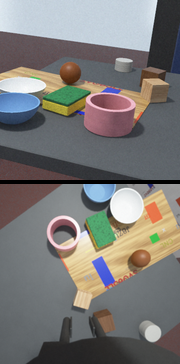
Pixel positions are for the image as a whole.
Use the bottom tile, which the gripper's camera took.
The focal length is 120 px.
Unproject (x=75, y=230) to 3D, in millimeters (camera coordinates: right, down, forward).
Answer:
(-49, -137, 362)

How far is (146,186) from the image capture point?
729 mm

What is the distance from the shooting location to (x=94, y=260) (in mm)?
385

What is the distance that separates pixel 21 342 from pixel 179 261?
4.778 ft

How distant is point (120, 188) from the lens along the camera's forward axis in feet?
1.27

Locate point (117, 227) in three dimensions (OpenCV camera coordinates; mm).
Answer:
(89, -153, 391)

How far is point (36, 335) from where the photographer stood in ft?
1.21

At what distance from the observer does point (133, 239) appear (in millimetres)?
402

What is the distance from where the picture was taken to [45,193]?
0.99 meters

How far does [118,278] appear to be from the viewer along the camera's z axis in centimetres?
40.1

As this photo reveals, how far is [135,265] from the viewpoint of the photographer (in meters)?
0.37

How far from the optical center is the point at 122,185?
0.39 meters

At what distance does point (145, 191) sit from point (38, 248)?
2.536ft

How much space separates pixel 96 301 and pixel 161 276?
24.5cm

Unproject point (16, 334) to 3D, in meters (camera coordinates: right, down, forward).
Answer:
(-0.241, 0.197, 0.357)
